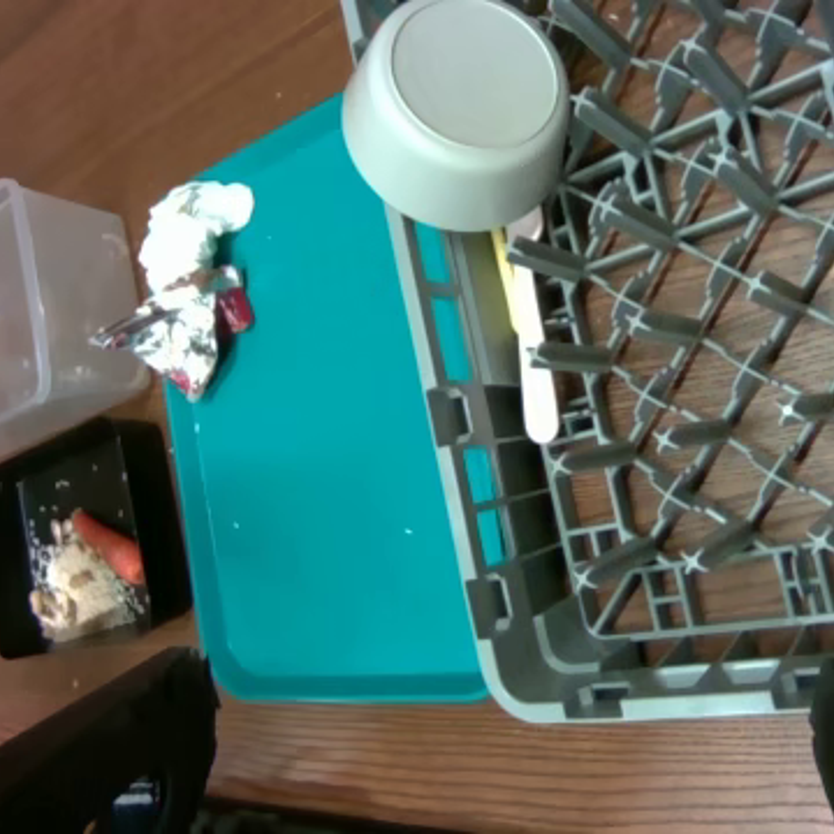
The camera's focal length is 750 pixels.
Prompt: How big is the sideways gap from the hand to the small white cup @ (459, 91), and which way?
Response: left by 0.027 m

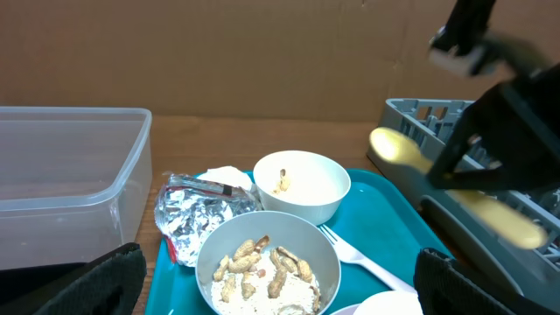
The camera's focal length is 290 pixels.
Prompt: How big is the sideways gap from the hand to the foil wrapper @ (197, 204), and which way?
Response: left by 0.085 m

